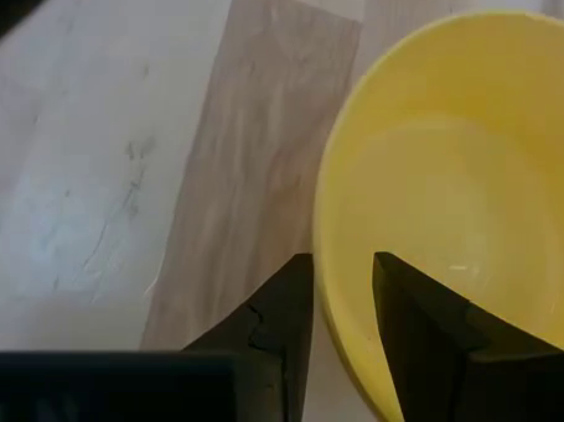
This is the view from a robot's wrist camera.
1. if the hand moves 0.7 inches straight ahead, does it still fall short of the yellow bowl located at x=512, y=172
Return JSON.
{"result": true}
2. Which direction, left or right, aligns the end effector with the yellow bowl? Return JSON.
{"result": "right"}
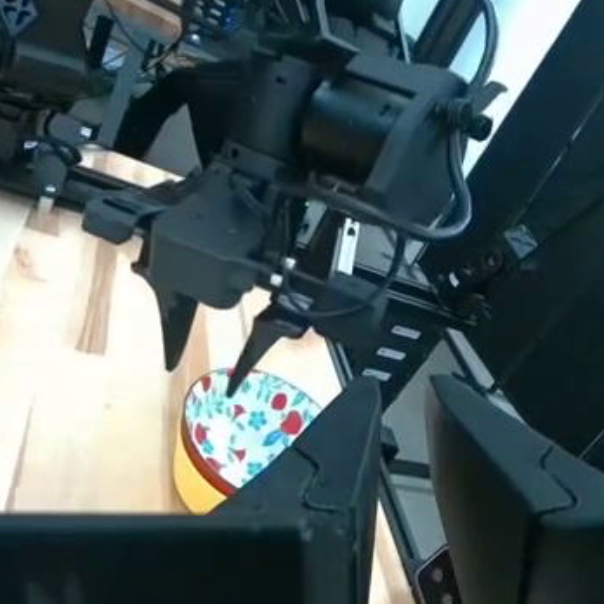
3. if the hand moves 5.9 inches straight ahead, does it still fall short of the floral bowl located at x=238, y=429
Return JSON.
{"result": true}
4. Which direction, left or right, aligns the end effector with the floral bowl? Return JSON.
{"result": "left"}
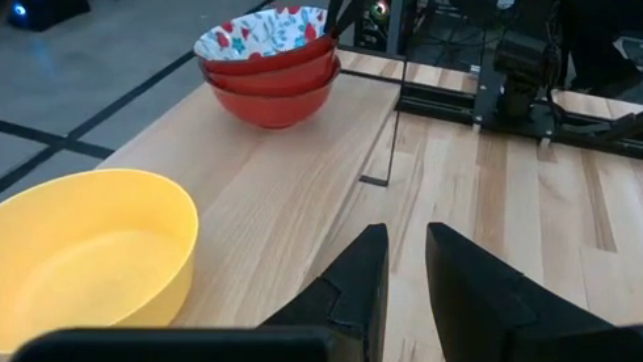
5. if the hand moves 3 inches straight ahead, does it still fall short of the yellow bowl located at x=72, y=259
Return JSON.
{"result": true}
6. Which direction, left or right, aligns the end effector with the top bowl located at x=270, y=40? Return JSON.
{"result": "left"}
